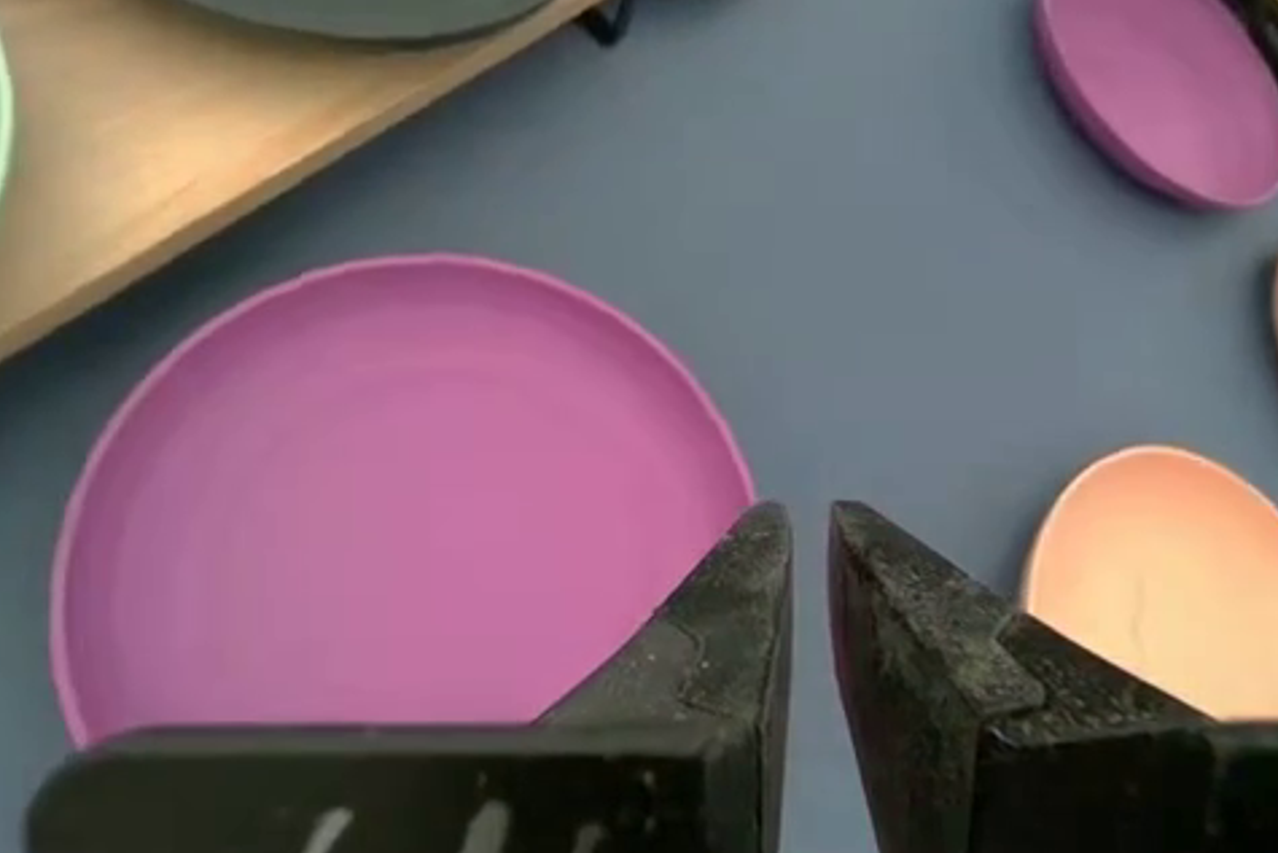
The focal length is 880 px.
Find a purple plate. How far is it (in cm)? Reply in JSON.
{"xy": [412, 485], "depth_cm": 27.0}
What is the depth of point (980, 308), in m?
0.408
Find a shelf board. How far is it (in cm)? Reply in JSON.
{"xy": [184, 108], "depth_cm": 24.7}
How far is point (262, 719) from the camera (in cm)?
22.8
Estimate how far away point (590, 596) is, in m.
0.279
